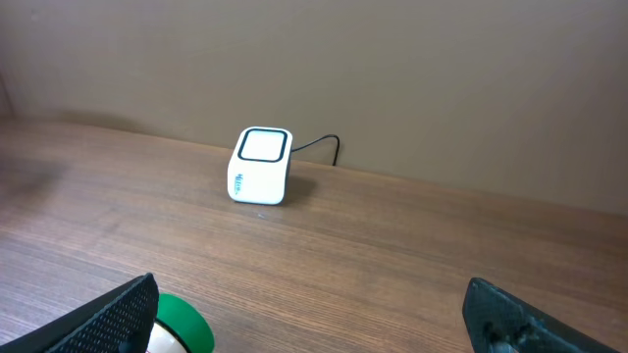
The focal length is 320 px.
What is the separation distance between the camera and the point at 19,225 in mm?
414

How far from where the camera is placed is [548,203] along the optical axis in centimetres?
55.9

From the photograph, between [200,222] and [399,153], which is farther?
[399,153]

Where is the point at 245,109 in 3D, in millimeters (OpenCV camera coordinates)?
(-134, -137, 657)

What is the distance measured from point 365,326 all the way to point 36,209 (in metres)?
0.475

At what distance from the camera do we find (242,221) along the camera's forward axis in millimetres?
455

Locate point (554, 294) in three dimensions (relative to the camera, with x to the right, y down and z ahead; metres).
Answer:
(0.279, 0.137, 0.361)

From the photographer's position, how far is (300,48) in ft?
1.884

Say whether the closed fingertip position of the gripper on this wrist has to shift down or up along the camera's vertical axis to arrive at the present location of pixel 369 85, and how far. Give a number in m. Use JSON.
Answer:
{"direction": "up", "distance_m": 0.195}

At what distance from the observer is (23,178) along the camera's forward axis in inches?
20.63

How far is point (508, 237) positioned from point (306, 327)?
1.090ft

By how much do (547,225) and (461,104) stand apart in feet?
0.766

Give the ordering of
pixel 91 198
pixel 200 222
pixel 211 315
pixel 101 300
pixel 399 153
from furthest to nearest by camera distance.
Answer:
pixel 399 153, pixel 91 198, pixel 200 222, pixel 211 315, pixel 101 300

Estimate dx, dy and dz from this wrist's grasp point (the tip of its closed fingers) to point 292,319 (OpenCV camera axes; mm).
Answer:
(-17, 105, 215)

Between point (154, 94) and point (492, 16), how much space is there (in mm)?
666

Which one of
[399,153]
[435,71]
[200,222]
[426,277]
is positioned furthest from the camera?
[399,153]

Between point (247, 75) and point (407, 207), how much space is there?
390 mm

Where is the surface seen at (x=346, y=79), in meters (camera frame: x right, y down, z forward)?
(0.065, -0.173, 0.574)

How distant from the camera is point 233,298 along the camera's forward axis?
327 mm

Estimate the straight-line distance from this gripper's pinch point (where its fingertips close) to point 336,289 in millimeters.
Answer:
270

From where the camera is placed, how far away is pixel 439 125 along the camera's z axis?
0.562 m

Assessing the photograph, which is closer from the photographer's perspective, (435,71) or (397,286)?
(397,286)

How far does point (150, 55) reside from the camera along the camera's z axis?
667 millimetres

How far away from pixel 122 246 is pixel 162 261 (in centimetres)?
6.3

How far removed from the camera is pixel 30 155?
0.604 m

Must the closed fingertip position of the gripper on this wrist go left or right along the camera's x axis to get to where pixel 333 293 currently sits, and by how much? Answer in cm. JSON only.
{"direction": "right", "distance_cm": 2.4}

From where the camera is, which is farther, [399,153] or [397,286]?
[399,153]
